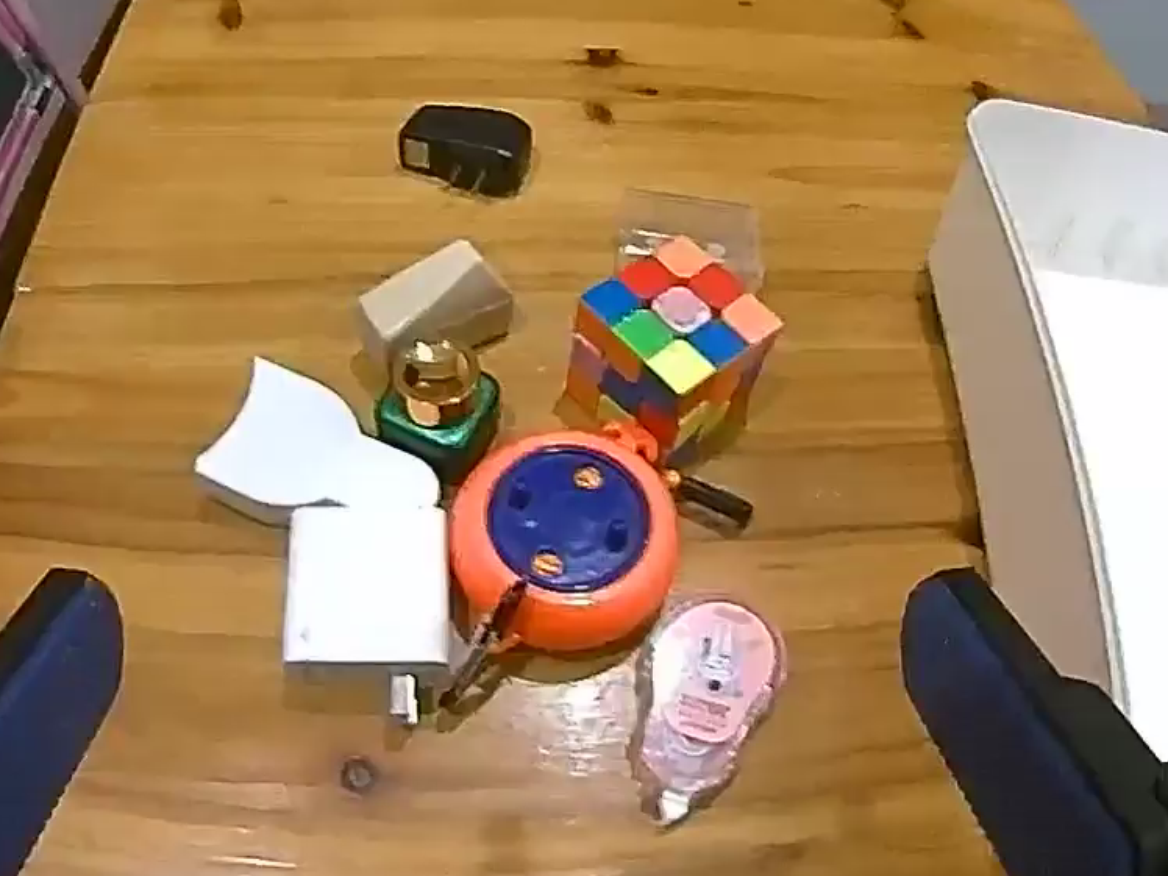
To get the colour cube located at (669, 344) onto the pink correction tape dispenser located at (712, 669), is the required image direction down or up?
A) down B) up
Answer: A
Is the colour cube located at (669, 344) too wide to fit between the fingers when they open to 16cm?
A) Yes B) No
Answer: B
